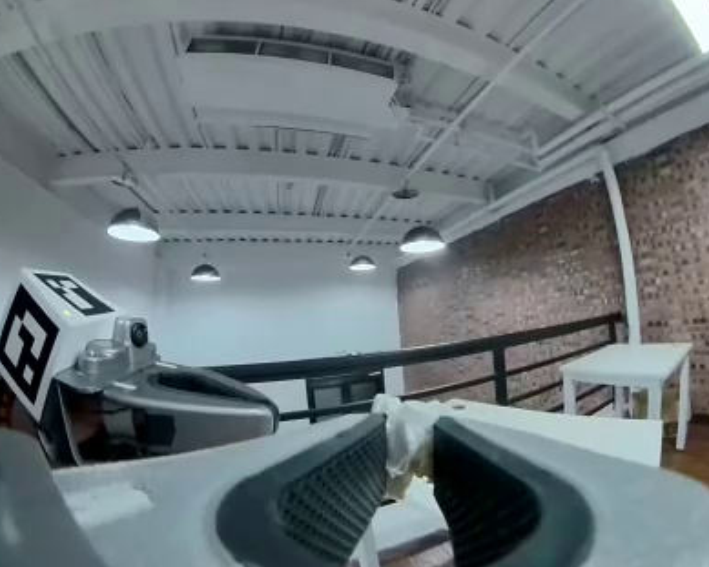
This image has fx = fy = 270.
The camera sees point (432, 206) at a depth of 4.622m.
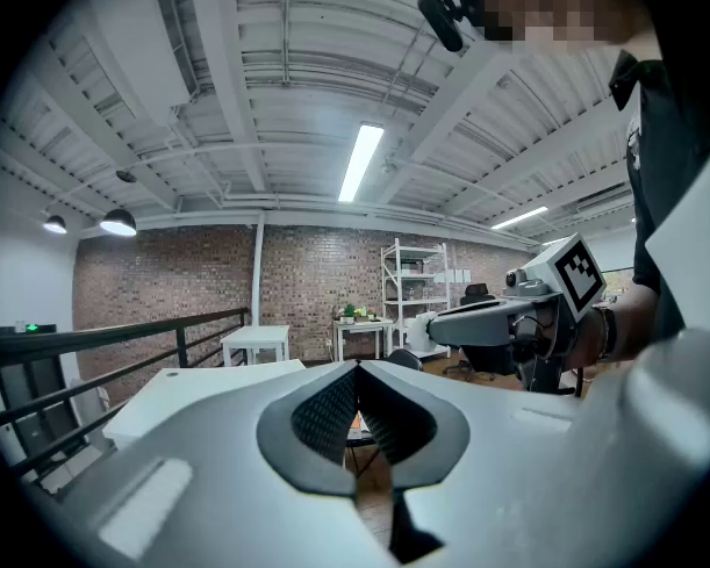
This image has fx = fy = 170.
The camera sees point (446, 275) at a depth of 2.823m.
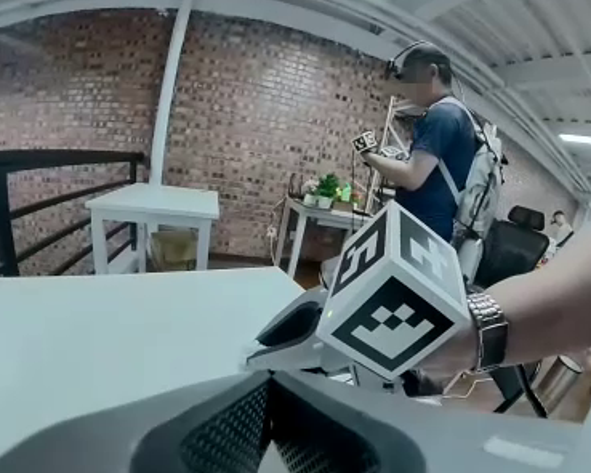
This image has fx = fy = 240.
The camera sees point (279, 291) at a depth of 0.481m.
